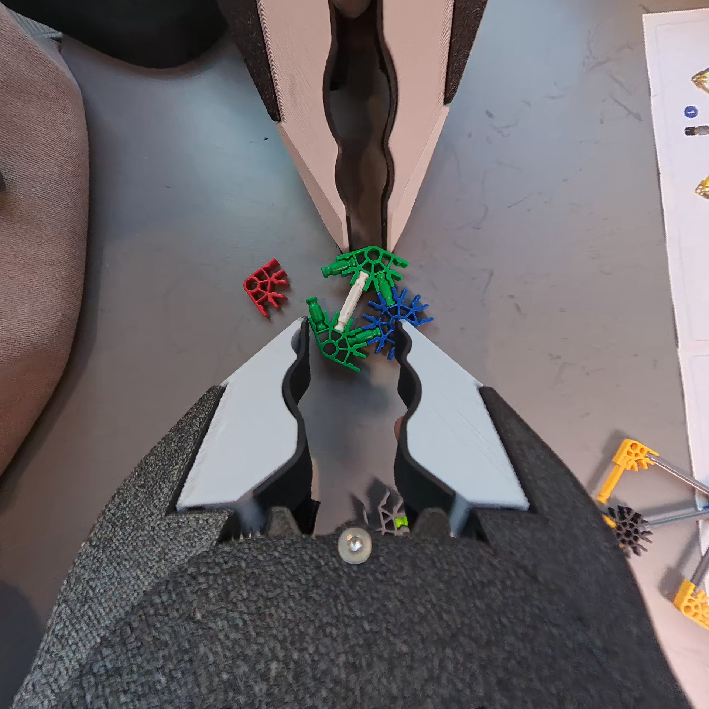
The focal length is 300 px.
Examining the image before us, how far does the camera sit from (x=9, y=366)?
0.141 meters

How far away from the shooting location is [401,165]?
12.8 cm

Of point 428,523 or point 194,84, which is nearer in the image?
point 428,523

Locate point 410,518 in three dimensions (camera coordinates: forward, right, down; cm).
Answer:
(15.2, 2.8, 8.4)

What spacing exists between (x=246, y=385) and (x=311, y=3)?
5.08 inches

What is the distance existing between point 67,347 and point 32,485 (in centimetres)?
7.9

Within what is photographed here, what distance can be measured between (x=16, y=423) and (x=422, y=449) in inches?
8.33

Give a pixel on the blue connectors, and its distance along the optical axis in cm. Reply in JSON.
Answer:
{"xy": [399, 311], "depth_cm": 15.4}

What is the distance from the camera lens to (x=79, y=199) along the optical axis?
0.164 m

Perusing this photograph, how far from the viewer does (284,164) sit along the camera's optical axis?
0.567 ft

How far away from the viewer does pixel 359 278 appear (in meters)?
0.153

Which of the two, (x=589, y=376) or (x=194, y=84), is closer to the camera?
(x=589, y=376)

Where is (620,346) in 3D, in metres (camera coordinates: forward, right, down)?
(0.155, 0.139, -0.004)

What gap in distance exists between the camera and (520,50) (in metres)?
0.170

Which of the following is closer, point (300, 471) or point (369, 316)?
point (300, 471)

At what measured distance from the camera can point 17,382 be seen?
5.81 inches

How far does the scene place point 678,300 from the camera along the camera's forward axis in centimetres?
15.5

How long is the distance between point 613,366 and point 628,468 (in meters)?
0.050
